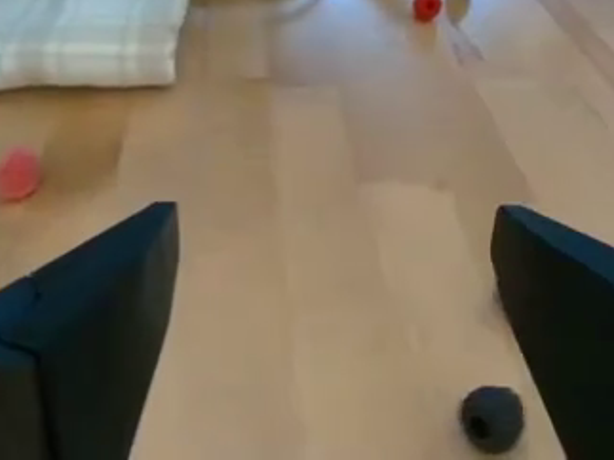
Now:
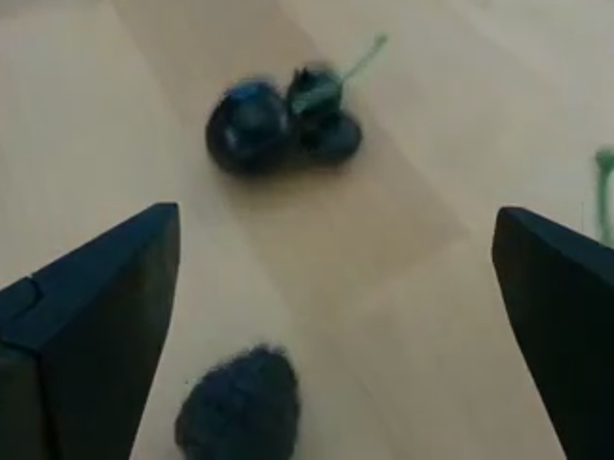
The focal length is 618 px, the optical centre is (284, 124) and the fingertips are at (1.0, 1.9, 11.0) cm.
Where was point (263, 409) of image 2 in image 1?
[506, 418]
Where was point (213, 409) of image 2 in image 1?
[481, 407]
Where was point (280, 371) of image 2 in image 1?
[513, 400]
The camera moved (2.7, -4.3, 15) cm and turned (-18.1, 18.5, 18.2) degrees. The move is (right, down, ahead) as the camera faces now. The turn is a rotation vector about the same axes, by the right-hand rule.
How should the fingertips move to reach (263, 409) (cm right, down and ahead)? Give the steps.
Same point in image 1: (506, 418)
Lens distortion: small
Without the rotation = (506, 418) rotated by (18.1, -18.5, -18.2) degrees = (331, 152)
Disparity in y = 152 − 409 = -257 px
Pixels from centre = 152 − 124 = 28 px
Depth = (focal length × move down − pixels from centre × move ahead) / disparity = (618 × (-4.3) − 28 × 15) / (-257) = (-2657.4 − 420) / (-257) = -3077.4 / (-257) = 12.0 cm
Right of the camera = (x − centre x) × depth / focal length = (263 − 284) × 12.0 / 618 = -0.4 cm
Down from the camera = (y − centre y) × depth / focal length = (409 − 124) × 12.0 / 618 = 5.5 cm
Offset = (right, down, depth) − fingertips = (-0.4, 5.5, 12.0) − (1.0, 1.9, 11.0) = (-1.4, 3.6, 1.0) cm
Between the fingers? no
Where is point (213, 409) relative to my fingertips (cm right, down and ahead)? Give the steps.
Same point in image 1: (481, 407)
Lens distortion: small
Without the rotation = (481, 407) rotated by (18.1, -18.5, -18.2) degrees = (309, 152)
Disparity in y = 152 − 409 = -257 px
Pixels from centre = 152 − 124 = 28 px
Depth = (focal length × move down − pixels from centre × move ahead) / disparity = (618 × (-4.3) − 28 × 15) / (-257) = (-2657.4 − 420) / (-257) = -3077.4 / (-257) = 12.0 cm
Right of the camera = (x − centre x) × depth / focal length = (213 − 284) × 12.0 / 618 = -1.4 cm
Down from the camera = (y − centre y) × depth / focal length = (409 − 124) × 12.0 / 618 = 5.5 cm
Offset = (right, down, depth) − fingertips = (-1.4, 5.5, 12.0) − (1.0, 1.9, 11.0) = (-2.4, 3.6, 1.0) cm
Between the fingers? no
